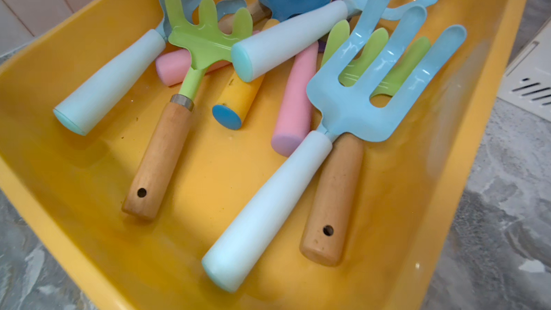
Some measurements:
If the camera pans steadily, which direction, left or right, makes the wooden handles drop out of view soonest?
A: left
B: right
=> B
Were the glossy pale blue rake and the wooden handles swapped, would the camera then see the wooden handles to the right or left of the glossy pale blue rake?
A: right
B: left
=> A
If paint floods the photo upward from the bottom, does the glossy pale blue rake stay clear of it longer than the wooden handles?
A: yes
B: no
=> A
